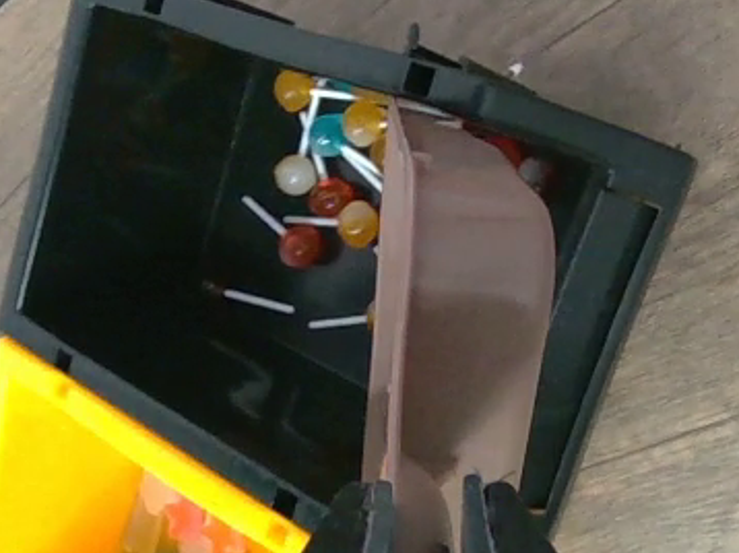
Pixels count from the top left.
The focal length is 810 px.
Operator: Distance of the point at (643, 271) relative to the point at (508, 7)?
A. 2.6 inches
B. 1.5 inches
C. 4.3 inches
Robot: C. 4.3 inches
Operator: Distance of the point at (442, 360) relative to the point at (589, 488)?
A. 4.5 inches
B. 3.1 inches
C. 6.6 inches
Robot: C. 6.6 inches
Operator: Distance of the point at (438, 370) relative to the point at (556, 397)?
A. 4.1 inches
B. 2.1 inches
C. 1.1 inches
D. 8.1 inches
Robot: A. 4.1 inches
